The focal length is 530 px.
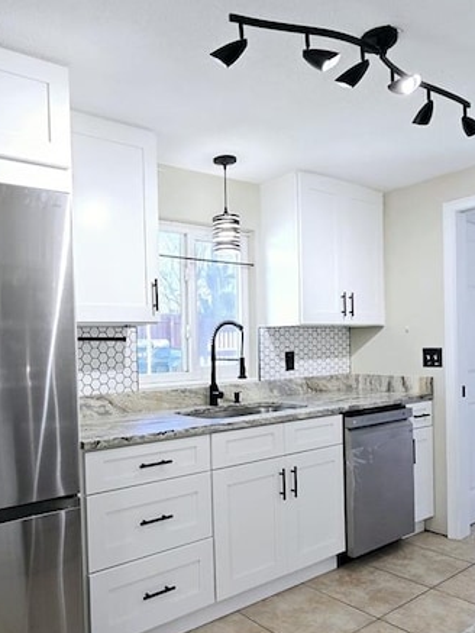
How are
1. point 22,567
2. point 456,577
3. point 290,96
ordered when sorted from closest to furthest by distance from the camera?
point 22,567
point 290,96
point 456,577

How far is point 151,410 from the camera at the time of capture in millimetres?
2932

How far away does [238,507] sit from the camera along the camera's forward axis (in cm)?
251

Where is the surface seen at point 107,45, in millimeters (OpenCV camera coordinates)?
(-485, -981, 1949)

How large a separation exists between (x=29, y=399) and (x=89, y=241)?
3.13 ft

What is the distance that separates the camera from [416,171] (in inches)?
144

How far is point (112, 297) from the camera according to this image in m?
2.47

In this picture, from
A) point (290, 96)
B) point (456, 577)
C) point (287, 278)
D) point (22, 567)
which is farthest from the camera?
point (287, 278)

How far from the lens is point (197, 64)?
2.14m

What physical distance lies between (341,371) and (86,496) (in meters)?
2.58

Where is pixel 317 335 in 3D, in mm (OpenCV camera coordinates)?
(566, 156, 4023)

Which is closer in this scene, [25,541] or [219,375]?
[25,541]

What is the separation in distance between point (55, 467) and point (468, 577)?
2.41 meters

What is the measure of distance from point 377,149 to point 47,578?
9.15ft

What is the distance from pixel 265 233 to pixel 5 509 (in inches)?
101

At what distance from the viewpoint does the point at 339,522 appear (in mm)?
3012

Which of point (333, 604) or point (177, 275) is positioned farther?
point (177, 275)

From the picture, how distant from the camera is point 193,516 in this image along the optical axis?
2310mm

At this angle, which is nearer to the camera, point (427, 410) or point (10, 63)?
point (10, 63)

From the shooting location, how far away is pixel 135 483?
2.11 metres

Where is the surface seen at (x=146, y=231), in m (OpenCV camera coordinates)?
(-0.47, -0.42, 2.63)

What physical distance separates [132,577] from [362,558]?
1679 mm

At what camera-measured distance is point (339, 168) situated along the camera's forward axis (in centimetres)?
353
